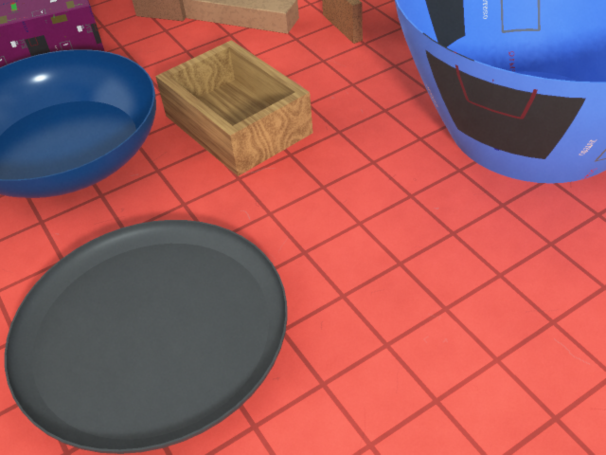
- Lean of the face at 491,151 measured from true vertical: 25 deg
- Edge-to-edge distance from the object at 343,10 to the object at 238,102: 11.1 cm
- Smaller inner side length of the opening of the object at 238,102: 5.9 cm
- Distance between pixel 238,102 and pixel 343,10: 14.3 cm
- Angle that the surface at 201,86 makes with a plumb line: 0 deg
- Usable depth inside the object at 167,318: 1.1 cm
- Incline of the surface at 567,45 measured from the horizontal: 65 deg
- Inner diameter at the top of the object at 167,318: 16.7 cm
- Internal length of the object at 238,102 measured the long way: 8.8 cm
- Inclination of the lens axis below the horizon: 46 deg
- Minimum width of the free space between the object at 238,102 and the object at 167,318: 6.3 cm
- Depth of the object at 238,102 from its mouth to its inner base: 3.2 cm
